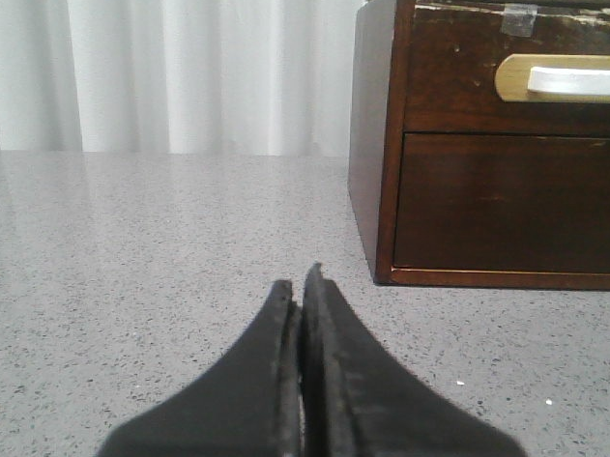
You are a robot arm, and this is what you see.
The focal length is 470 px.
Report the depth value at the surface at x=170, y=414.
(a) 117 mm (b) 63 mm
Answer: (b)
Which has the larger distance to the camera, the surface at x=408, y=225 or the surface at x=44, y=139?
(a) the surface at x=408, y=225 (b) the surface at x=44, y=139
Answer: (b)
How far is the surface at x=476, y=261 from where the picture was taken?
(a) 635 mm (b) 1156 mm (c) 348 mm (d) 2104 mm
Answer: (c)
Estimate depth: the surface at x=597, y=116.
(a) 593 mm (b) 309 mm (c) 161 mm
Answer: (b)
